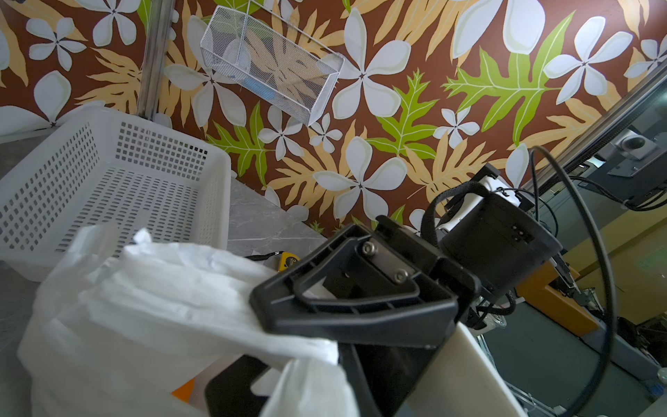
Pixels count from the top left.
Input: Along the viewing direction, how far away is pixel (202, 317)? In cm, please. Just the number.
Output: 7.1
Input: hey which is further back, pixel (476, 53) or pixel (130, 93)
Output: pixel (130, 93)
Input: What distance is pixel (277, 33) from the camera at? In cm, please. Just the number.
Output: 57.2
